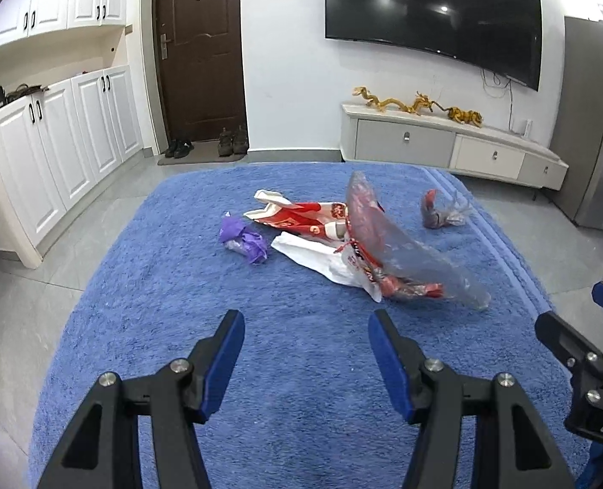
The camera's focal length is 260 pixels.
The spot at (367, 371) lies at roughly 184mm from the camera.
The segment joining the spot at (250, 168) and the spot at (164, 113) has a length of 2174mm.
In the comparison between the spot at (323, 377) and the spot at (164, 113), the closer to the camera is the spot at (323, 377).
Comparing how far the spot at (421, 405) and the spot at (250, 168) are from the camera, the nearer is the spot at (421, 405).
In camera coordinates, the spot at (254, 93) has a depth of 1385mm.
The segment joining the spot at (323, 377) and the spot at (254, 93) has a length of 1606mm.
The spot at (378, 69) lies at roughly 1222mm from the camera.
